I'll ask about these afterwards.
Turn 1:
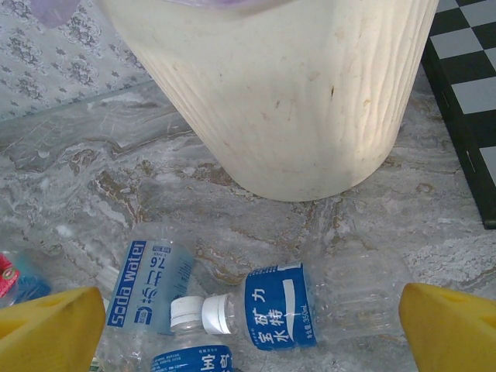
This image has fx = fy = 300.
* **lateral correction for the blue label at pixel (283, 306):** right
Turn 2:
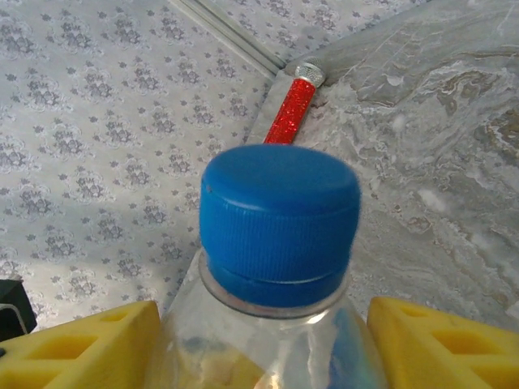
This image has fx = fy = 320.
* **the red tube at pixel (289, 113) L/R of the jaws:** right
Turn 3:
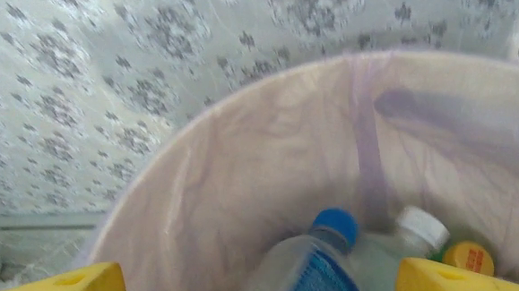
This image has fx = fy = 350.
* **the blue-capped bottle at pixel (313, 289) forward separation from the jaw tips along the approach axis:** 6.1 centimeters
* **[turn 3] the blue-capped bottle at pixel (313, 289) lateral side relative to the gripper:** right
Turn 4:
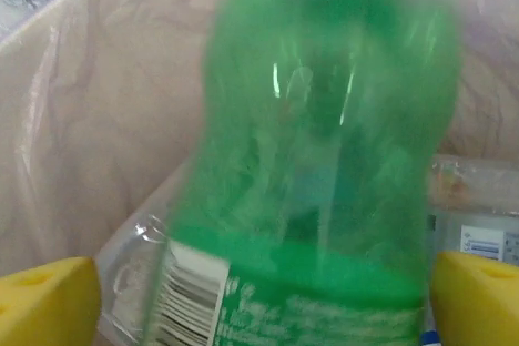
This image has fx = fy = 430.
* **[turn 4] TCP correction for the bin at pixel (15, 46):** 9.8 centimeters to the left, 2.3 centimeters up
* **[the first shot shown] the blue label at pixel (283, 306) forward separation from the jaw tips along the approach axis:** 8.7 centimeters
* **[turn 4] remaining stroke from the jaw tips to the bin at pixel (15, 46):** 9.6 centimeters
